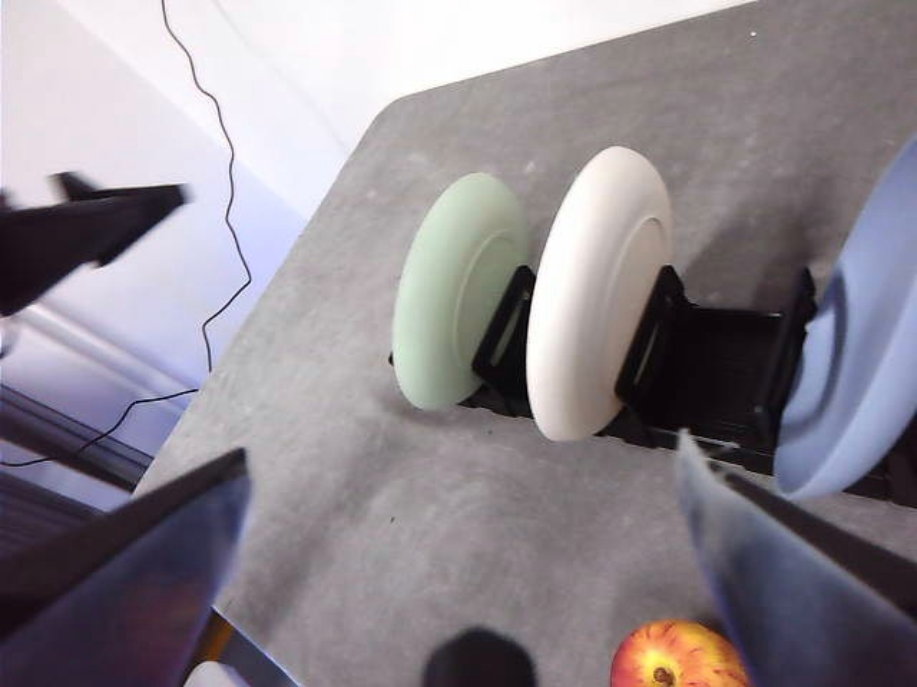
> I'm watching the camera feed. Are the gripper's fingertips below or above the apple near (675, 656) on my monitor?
Above.
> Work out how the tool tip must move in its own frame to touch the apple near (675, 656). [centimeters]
11.0 centimetres to the right, then 20.9 centimetres down, then 14.6 centimetres forward.
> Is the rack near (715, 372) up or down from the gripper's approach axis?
Down.
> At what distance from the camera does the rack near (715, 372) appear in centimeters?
48.0 centimetres.
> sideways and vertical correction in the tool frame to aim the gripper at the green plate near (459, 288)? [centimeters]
0.7 centimetres to the left, then 6.2 centimetres down.
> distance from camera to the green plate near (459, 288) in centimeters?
47.3 centimetres.
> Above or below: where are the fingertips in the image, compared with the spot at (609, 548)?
Above.
